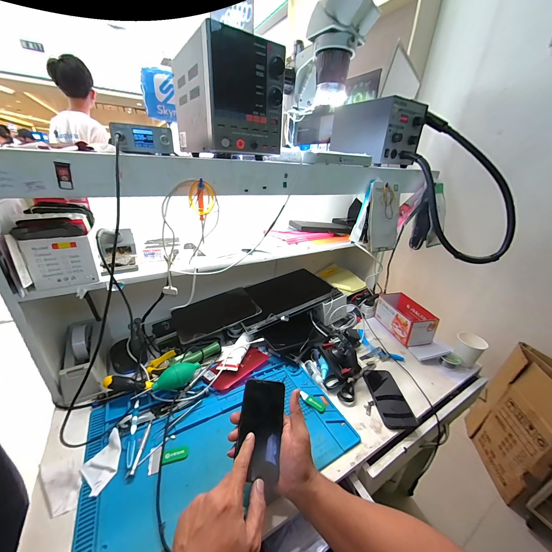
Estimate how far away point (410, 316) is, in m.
0.77
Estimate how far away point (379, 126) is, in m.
0.66
